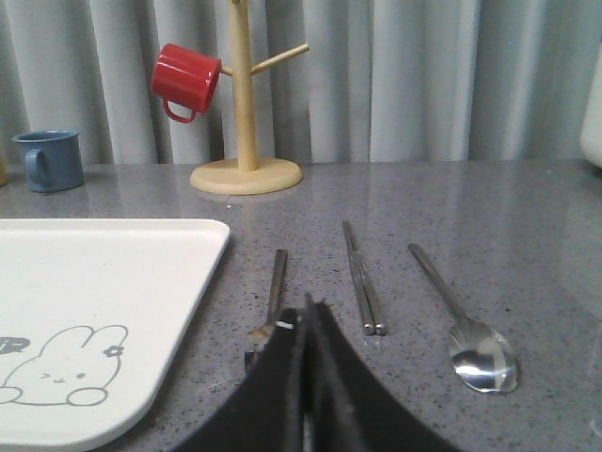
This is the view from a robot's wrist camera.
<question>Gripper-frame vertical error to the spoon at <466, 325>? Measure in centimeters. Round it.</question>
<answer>Down by 9cm</answer>
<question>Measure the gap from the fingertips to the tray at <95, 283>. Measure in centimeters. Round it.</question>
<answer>29cm</answer>
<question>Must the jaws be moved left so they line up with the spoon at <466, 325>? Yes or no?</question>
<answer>No</answer>
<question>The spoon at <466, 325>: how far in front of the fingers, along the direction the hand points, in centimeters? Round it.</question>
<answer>15cm</answer>
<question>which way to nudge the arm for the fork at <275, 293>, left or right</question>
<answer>Left</answer>
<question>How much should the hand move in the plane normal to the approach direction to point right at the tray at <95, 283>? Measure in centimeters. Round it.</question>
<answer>Left by 16cm, down by 10cm</answer>
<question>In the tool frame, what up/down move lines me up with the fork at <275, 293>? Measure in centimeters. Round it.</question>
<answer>Down by 10cm</answer>
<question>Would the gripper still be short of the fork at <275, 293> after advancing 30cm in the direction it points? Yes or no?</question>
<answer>No</answer>
